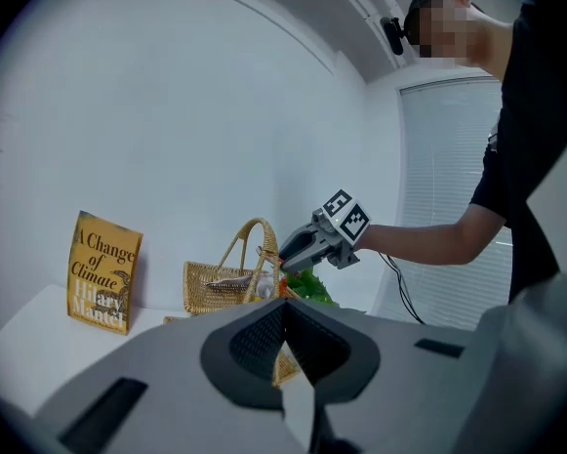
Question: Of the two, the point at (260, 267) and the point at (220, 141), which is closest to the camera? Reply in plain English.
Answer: The point at (260, 267) is nearer.

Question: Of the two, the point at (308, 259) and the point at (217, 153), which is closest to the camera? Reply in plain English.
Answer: The point at (308, 259) is nearer.

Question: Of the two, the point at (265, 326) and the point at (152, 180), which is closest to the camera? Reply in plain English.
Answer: The point at (265, 326) is nearer.

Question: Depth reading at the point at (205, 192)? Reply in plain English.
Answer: 15.8 inches, roughly.

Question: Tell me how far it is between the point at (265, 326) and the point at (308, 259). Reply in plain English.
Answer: Somewhere around 8.0 inches.

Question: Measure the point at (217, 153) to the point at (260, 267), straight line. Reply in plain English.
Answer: My estimate is 15.3 inches.

